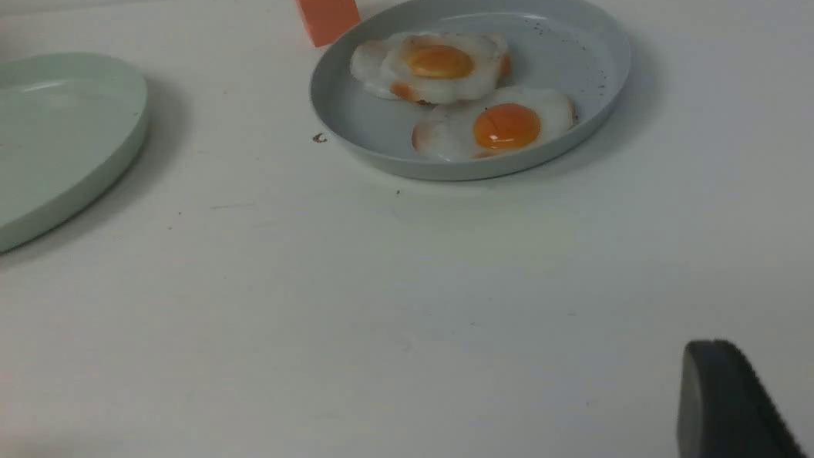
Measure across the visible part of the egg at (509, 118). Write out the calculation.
True size ≈ 9.1 cm
Edges: (413, 145), (570, 102)
Size in pixels = sqrt((570 - 413)^2 + (145 - 102)^2) = 163 px
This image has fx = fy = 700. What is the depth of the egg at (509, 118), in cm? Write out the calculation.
Depth = focal length * true size / size in pixels = 700 * 9.1 / 163 = 39.1 cm
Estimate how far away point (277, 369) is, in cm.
29.3
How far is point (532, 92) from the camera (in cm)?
40.7
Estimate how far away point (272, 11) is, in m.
0.528
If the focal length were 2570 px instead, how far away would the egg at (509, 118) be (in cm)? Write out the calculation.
Depth = focal length * true size / size in pixels = 2570 * 9.1 / 163 = 143.5 cm
